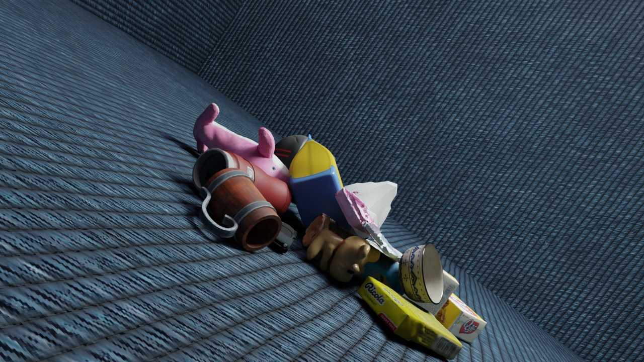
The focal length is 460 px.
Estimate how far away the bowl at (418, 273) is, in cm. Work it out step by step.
Edges: (421, 245), (421, 302)
True size ≈ 11.0 cm
Size in the image = 302 − 245 = 57 px
Distance = focal length × true size ÷ size in the image = 460 × 11.0 ÷ 57 = 88.8 cm
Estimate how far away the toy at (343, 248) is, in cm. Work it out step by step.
Edges: (306, 228), (364, 269)
True size ≈ 12.4 cm
Size in the image = √((364 − 306)² + (269 − 228)²) = 71 px
Distance = focal length × true size ÷ size in the image = 460 × 12.4 ÷ 71 = 80.3 cm
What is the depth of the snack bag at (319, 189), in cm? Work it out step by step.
Edges: (313, 139), (338, 223)
True size ≈ 19.3 cm
Size in the image = √((338 − 313)² + (223 − 139)²) = 88 px
Distance = focal length × true size ÷ size in the image = 460 × 19.3 ÷ 88 = 100.9 cm
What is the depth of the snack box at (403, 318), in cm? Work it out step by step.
Edges: (358, 289), (458, 352)
True size ≈ 20.6 cm
Size in the image = √((458 − 358)² + (352 − 289)²) = 118 px
Distance = focal length × true size ÷ size in the image = 460 × 20.6 ÷ 118 = 80.3 cm
